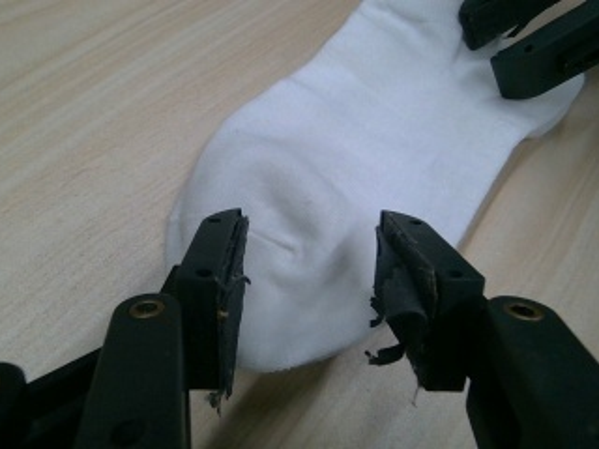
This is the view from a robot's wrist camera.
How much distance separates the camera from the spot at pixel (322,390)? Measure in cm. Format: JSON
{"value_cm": 10.9}

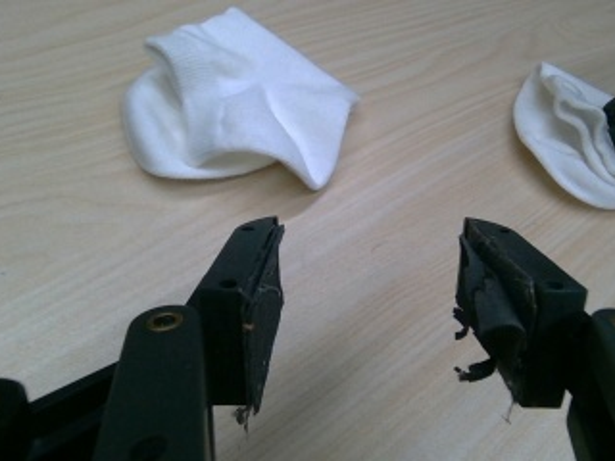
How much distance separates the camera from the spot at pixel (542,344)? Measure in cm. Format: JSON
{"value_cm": 7.0}

